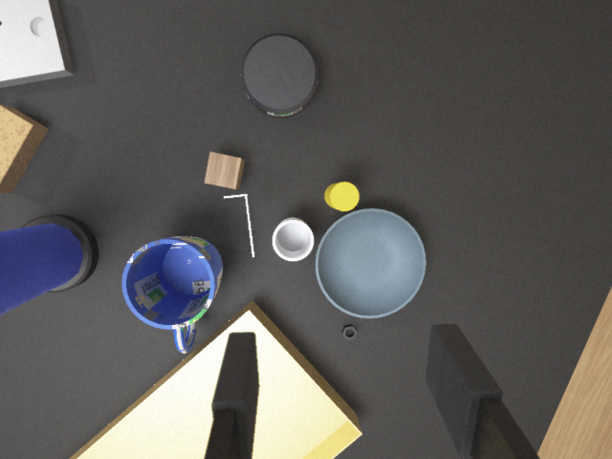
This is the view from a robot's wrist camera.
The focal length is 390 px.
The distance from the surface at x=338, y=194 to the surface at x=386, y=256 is 12.1 centimeters.
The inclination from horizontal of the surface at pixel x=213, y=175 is 0°.
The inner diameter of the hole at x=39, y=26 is 2.0 centimeters.
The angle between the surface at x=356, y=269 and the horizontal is 0°.
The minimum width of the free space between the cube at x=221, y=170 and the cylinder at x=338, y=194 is 10.1 centimeters.
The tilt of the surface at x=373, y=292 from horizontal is 30°.
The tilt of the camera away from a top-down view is 6°.
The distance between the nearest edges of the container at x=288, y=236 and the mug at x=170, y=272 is 6.2 centimeters.
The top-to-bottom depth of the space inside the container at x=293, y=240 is 4.8 centimeters.
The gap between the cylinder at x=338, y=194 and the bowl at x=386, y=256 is 0.7 centimeters.
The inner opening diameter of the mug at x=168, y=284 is 8.2 centimeters.
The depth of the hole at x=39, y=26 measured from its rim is 0.4 centimeters.
